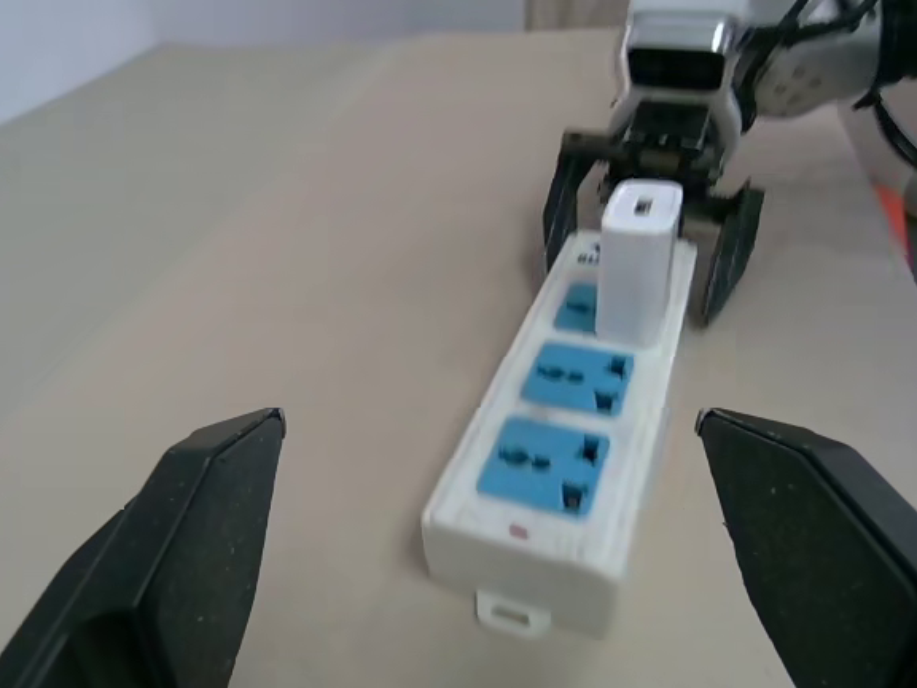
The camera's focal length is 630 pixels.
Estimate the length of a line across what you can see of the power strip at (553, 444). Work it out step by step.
Physical span: about 15.1 cm
Edge pixels: (500, 628), (630, 183)
Apparent span = sqrt((630 - 500)^2 + (628 - 183)^2) = 464 px
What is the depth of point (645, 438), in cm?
19.0
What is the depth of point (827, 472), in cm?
7.3
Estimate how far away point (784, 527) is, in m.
0.08
